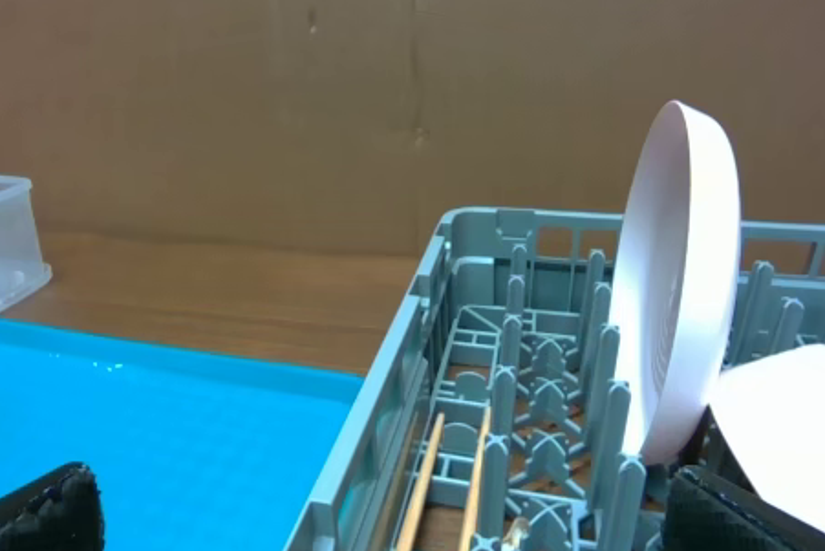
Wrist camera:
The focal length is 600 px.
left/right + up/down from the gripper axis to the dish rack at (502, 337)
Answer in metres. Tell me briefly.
Shift 0.084 m right and 0.141 m down.
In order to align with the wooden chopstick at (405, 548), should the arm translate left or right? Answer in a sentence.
Relative to the gripper, the wooden chopstick at (405, 548) is on the right.
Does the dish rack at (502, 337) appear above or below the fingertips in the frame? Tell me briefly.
In the frame, the dish rack at (502, 337) is above the fingertips.
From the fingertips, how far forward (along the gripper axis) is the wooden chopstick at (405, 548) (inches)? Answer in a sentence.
The forward offset of the wooden chopstick at (405, 548) from the gripper's fingertips along the gripper's pointing direction is 5.2 in.
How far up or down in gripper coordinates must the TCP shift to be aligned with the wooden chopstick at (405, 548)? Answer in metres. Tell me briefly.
Move the gripper 0.162 m down.
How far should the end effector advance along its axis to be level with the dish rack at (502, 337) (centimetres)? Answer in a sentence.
The forward distance from the fingertips along the gripper's pointing direction to the dish rack at (502, 337) is 29.4 cm.
